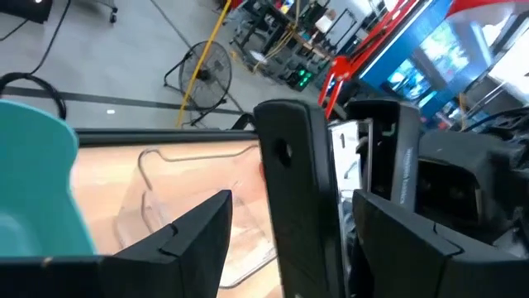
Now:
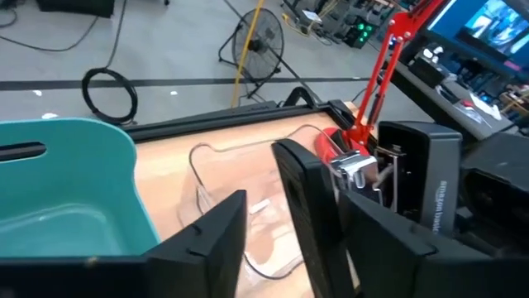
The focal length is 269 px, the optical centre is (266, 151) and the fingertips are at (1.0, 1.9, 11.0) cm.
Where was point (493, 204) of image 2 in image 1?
[430, 188]
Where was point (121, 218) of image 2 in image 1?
[45, 226]
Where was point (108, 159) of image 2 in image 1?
[40, 153]
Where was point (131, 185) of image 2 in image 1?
[66, 185]
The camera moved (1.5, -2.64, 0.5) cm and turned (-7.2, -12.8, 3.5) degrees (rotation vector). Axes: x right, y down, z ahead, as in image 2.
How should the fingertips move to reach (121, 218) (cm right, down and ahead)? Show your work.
Match in image 1: (45, 226)
Lens distortion: small
With the camera's turn undone = (45, 226) rotated by (7.2, 12.8, -3.5) degrees = (138, 193)
Disparity in y = 193 - 218 = -25 px
Pixels from centre = 193 - 151 = 42 px
Depth = (focal length * move down - pixels from centre * move ahead) / disparity = (269 * (-2.64) - 42 * 0.5) / (-25) = (-710.16 - 21) / (-25) = -731.16 / (-25) = 29.2 cm
Right of the camera ~ -15.9 cm
Down from the camera ~ 7.3 cm
Offset = (right, down, depth) - fingertips = (-15.9, 7.3, 29.2) - (1.0, 1.9, 11.0) = (-16.9, 5.4, 18.2) cm
If I closed now, would that point be between the fingertips? no
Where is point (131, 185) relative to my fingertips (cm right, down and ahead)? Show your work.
Match in image 1: (66, 185)
Lens distortion: small
With the camera's turn undone = (66, 185) rotated by (7.2, 12.8, -3.5) degrees = (150, 158)
Disparity in y = 158 - 185 = -27 px
Pixels from centre = 158 - 151 = 7 px
Depth = (focal length * move down - pixels from centre * move ahead) / disparity = (269 * (-2.64) - 7 * 0.5) / (-27) = (-710.16 - 3.5) / (-27) = -713.66 / (-27) = 26.4 cm
Right of the camera ~ -13.4 cm
Down from the camera ~ 3.3 cm
Offset = (right, down, depth) - fingertips = (-13.4, 3.3, 26.4) - (1.0, 1.9, 11.0) = (-14.4, 1.4, 15.4) cm
If I closed now, would that point be between the fingertips? no
